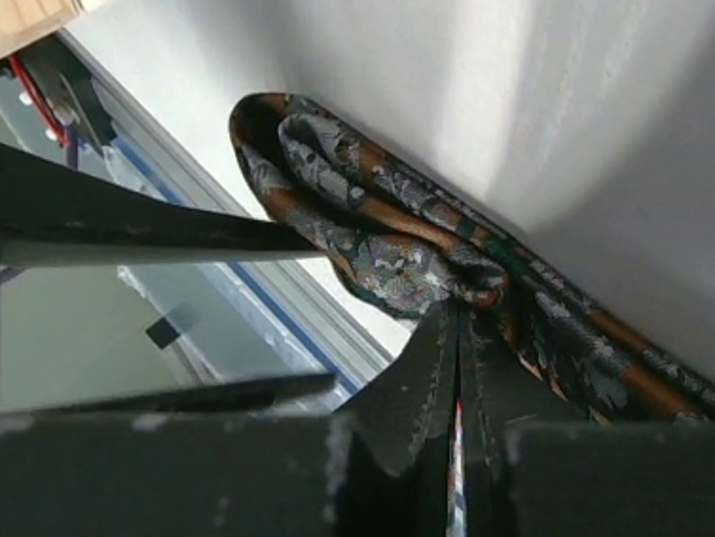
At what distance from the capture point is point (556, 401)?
9.3 cm

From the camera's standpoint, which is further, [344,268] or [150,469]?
[344,268]

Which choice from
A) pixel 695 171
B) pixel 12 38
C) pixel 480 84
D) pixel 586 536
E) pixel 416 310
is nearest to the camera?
pixel 586 536

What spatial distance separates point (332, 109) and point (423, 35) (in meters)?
0.051

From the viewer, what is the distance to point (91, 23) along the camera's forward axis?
295 mm

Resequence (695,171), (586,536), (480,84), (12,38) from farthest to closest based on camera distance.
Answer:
(12,38), (480,84), (695,171), (586,536)

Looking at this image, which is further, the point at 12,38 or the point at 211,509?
the point at 12,38

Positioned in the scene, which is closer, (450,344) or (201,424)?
(201,424)

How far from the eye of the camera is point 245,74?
7.95 inches

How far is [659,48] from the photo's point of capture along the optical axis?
8.6cm

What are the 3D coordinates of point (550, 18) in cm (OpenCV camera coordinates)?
(2.7, -3.5, 9.7)

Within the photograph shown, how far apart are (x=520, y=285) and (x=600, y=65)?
2.07 inches

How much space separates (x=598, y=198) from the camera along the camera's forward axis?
114 millimetres

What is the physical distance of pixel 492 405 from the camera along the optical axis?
0.091 m

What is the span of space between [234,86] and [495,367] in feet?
0.454

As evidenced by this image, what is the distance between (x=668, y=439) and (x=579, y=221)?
0.097 m

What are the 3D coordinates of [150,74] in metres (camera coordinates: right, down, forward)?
(-0.077, -0.071, 0.276)

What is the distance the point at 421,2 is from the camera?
11.9cm

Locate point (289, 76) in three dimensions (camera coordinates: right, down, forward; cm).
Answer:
(-1.7, -4.7, 17.9)

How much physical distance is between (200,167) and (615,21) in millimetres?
239

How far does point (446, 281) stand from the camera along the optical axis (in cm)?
14.6

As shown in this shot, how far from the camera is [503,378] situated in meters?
0.101

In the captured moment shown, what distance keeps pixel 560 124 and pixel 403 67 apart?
3.8 cm
